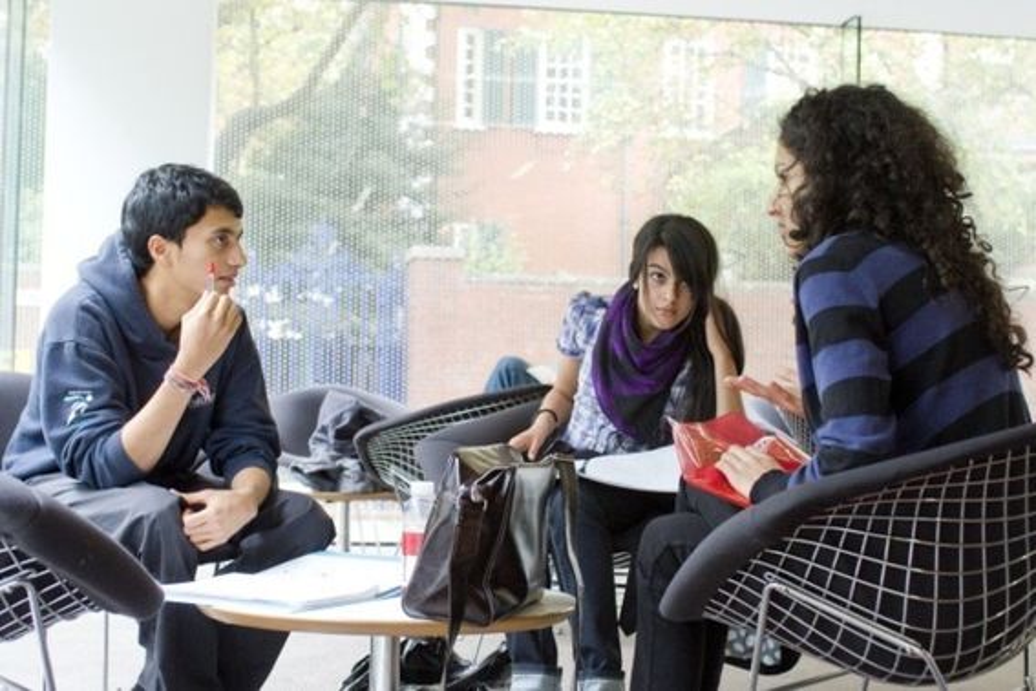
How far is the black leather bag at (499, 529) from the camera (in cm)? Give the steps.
Edge pixels: (515, 450), (455, 637)
Physical size ≈ 28.4 cm
Size in pixels = sqrt((515 - 455)^2 + (637 - 450)^2) = 196 px
Focal length ≈ 1410 px
Distance from the camera = focal length * physical size / size in pixels = 1410 * 28.4 / 196 = 204.3 cm
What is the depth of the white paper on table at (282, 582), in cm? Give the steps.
Edge pixels: (165, 601), (403, 562)
Physical size ≈ 37.0 cm
Size in pixels = sqrt((403 - 165)^2 + (601 - 562)^2) = 241 px
Distance from the camera = focal length * physical size / size in pixels = 1410 * 37.0 / 241 = 216.5 cm
